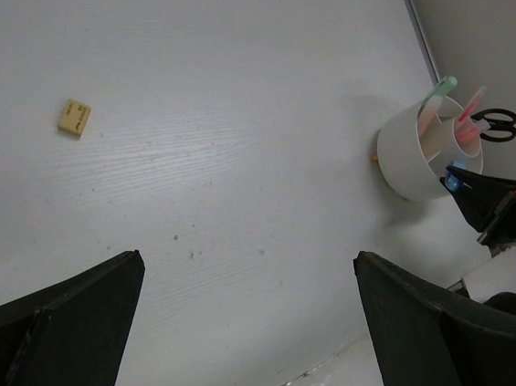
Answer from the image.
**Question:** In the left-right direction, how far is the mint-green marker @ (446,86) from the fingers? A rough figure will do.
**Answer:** Right by 250mm

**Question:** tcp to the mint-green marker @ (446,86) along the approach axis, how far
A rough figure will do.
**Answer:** 351mm

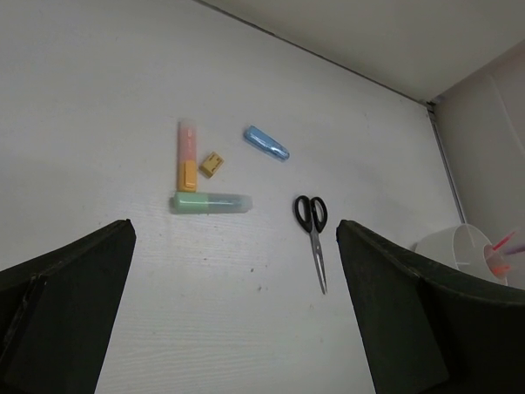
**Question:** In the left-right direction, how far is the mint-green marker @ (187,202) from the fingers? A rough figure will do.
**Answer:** Left by 73mm

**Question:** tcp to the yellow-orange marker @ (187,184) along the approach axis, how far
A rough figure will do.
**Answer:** 211mm

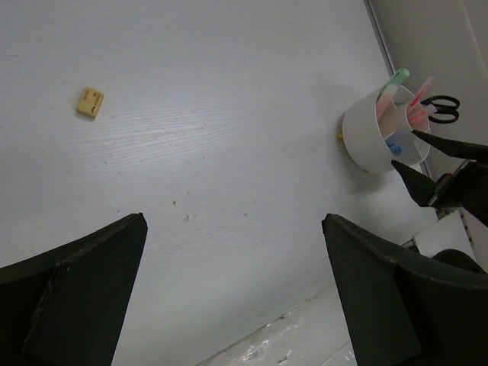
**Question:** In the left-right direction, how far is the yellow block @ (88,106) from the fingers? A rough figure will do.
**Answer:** Left by 185mm

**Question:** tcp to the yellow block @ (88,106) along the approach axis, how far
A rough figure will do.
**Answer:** 222mm

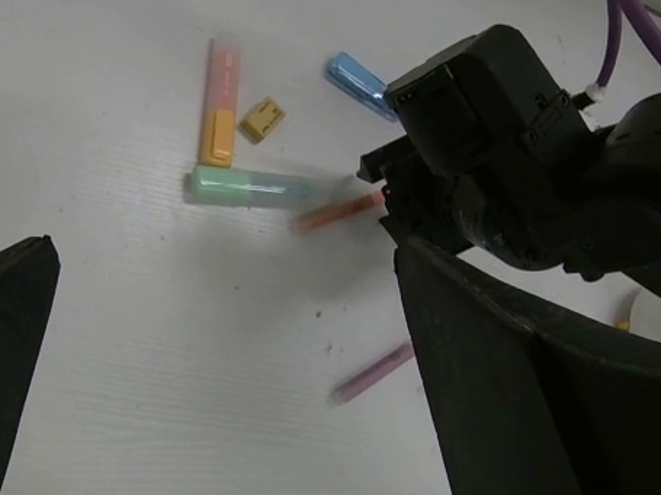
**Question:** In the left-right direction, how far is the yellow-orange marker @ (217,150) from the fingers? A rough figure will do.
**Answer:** Left by 17mm

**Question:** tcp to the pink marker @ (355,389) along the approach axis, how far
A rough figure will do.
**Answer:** 69mm

